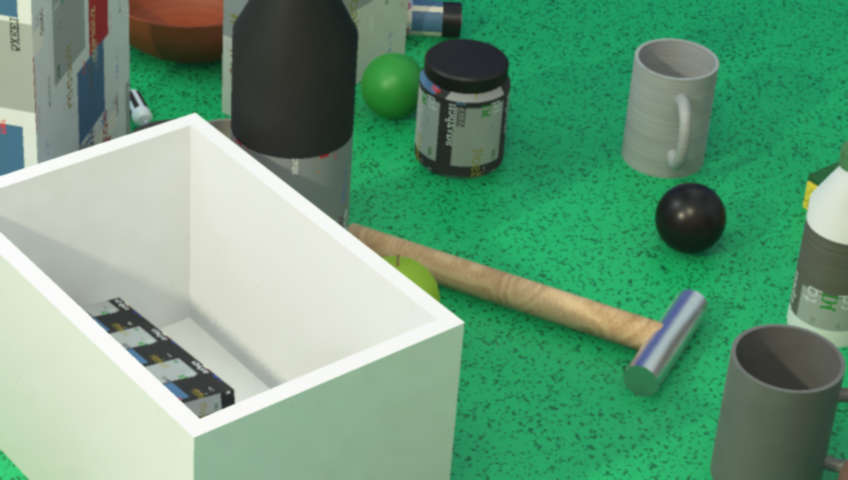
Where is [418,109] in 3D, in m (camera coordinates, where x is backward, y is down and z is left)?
(-1.790, -0.108, 0.005)

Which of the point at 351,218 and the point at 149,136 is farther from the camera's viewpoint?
the point at 351,218

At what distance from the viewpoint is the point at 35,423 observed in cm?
141.2

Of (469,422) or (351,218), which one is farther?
(351,218)

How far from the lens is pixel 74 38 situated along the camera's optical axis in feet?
5.233

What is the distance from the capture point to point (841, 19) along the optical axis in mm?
2083

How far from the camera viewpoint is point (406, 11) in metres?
1.943

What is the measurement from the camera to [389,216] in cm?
174.6

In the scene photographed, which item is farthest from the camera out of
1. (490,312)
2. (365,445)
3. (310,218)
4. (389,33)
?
(389,33)

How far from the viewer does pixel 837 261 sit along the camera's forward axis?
1594 mm

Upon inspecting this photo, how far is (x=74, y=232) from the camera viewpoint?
58.88 inches

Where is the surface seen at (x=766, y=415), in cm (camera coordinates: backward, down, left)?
(-143.2, 11.6, -22.6)

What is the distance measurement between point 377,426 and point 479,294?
32.6 cm

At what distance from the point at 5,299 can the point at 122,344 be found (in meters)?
0.089

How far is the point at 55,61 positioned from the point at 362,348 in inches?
13.03

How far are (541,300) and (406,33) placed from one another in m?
0.445

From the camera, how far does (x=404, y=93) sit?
72.40 inches

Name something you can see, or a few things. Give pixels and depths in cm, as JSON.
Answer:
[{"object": "hammer", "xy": [562, 307], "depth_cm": 162.0}, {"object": "ball", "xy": [391, 85], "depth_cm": 183.6}]
